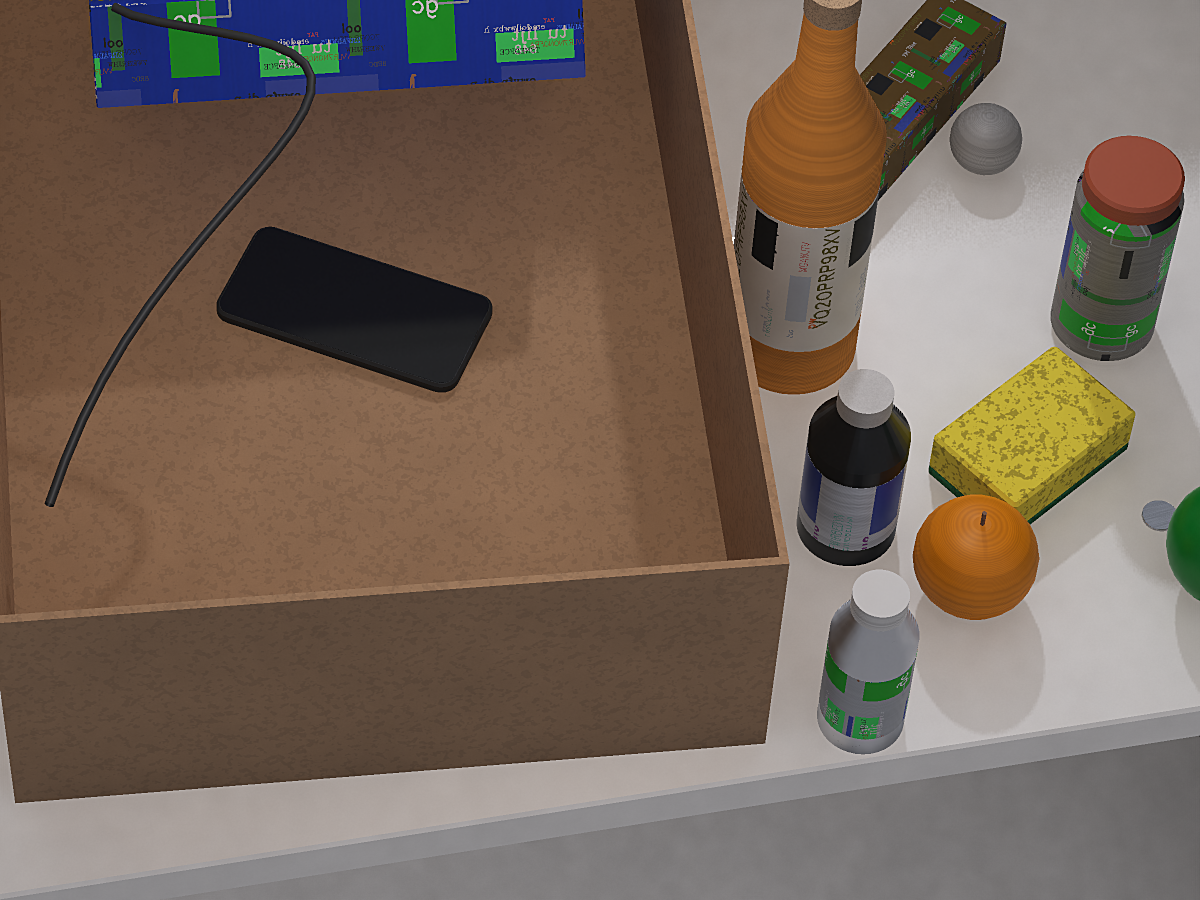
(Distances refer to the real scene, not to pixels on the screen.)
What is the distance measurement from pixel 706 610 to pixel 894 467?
0.569 feet

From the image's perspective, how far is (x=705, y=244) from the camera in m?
2.353

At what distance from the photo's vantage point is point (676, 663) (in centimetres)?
221.7

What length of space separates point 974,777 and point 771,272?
0.841 m

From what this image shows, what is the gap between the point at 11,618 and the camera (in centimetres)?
211.6

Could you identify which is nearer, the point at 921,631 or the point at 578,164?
the point at 921,631

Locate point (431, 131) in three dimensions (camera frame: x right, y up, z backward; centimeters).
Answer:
(-10.0, 18.9, -253.1)

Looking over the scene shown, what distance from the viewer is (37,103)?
99.67 inches

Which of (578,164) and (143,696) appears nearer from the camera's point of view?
(143,696)

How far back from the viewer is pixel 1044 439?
7.797 feet

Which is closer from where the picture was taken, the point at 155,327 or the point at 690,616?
the point at 690,616

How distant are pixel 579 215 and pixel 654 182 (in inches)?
2.03

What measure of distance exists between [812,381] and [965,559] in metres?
0.176

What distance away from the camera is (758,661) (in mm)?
2225

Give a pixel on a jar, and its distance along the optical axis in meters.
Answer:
(1118,248), 2.365 meters

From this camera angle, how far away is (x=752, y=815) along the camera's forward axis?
3073 millimetres

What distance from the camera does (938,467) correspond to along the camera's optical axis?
2389 millimetres

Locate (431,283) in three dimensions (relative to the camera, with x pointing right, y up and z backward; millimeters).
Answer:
(-97, 96, -2453)
